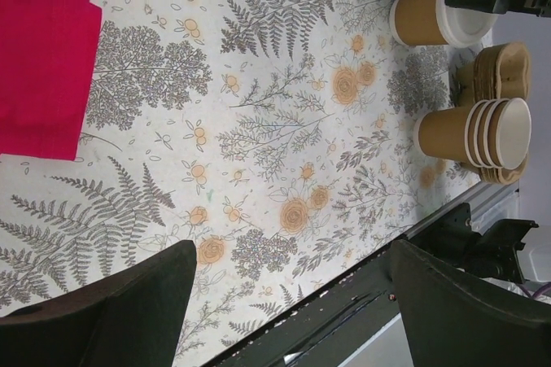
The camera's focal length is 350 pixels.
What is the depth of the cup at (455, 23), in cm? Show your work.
Actual span ≈ 12.3 cm
Edges: (389, 20), (491, 26)
Span in the image = √((491 − 389)² + (26 − 20)²) = 102 px
Depth = focal length × actual span ÷ span in the image = 350 × 12.3 ÷ 102 = 42.2 cm
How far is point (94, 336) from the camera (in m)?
0.07
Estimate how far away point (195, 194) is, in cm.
34.0
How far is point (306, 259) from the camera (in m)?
0.43
